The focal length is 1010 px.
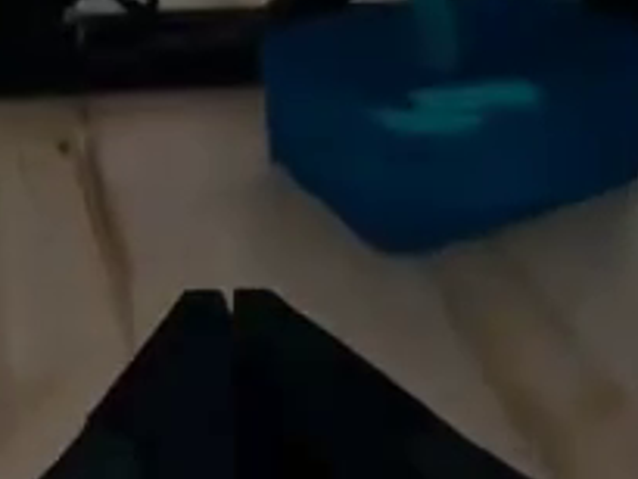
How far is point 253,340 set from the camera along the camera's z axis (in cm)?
9.2

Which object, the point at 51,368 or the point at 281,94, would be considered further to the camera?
the point at 281,94

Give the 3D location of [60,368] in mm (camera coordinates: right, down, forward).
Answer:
(-101, 50, 386)

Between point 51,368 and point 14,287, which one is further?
point 14,287

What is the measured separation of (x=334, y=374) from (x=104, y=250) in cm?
37.7

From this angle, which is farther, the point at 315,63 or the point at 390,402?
the point at 315,63

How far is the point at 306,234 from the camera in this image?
48.0 centimetres

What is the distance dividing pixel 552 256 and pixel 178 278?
6.78 inches

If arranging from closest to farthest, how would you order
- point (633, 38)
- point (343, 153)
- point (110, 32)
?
1. point (343, 153)
2. point (633, 38)
3. point (110, 32)

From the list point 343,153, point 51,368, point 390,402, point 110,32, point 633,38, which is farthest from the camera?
point 110,32

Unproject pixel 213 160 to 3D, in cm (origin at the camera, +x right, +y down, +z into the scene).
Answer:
(-5.6, -4.1, 52.5)

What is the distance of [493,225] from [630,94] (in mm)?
89

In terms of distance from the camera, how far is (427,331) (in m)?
0.433

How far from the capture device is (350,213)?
0.485 metres

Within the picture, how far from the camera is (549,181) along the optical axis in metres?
0.499

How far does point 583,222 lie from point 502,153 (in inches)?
2.90

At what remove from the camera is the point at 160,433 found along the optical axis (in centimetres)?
7.2

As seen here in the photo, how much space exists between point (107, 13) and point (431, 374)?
1.090 feet

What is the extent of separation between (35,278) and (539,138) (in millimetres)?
234

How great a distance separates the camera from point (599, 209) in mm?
526

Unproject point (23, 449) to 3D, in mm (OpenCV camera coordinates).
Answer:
(-104, 74, 350)

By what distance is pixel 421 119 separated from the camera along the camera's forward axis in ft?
1.468

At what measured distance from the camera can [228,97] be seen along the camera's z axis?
1.914 ft
